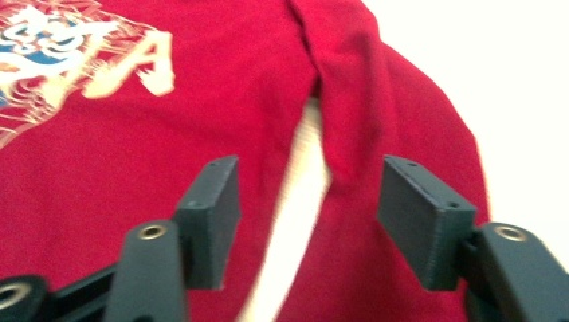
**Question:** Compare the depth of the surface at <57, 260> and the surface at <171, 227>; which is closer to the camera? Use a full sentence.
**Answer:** For the surface at <57, 260> versus the surface at <171, 227>, closer to the camera is the surface at <171, 227>.

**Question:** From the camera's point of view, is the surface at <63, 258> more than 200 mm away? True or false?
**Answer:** false

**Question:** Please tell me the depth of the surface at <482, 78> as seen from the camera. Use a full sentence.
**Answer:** In camera coordinates, the surface at <482, 78> has a depth of 191 mm.

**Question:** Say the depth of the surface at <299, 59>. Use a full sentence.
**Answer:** Measured from the camera, the surface at <299, 59> is 191 mm away.

